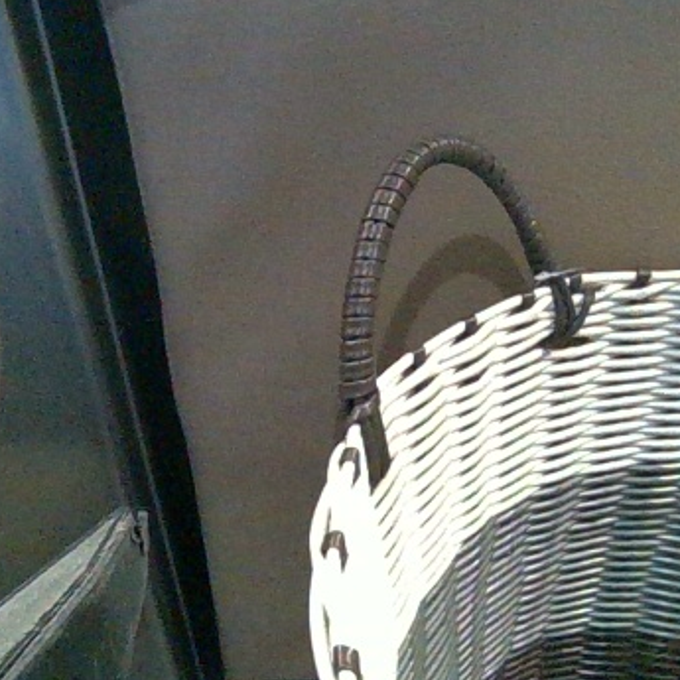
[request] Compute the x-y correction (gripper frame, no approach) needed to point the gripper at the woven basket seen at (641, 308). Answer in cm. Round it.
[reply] Move 12 cm to the right and 10 cm down.
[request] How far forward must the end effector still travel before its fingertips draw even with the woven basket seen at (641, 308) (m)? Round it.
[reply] About 0.26 m.
